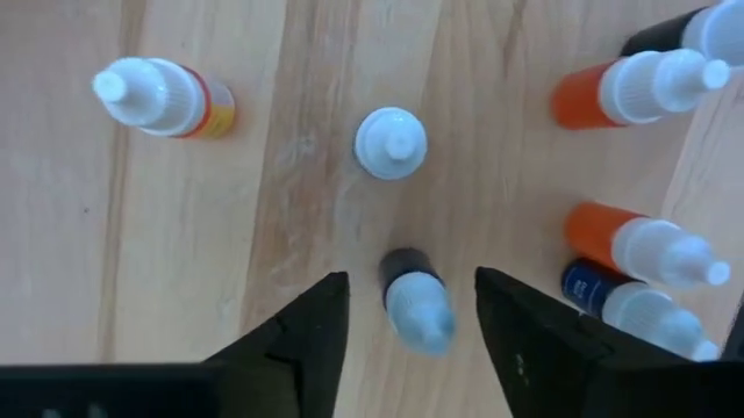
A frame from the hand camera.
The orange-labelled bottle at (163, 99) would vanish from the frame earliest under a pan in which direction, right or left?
right
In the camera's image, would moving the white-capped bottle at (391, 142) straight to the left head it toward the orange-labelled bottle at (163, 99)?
yes
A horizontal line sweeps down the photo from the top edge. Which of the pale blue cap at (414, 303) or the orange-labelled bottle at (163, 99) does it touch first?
the orange-labelled bottle
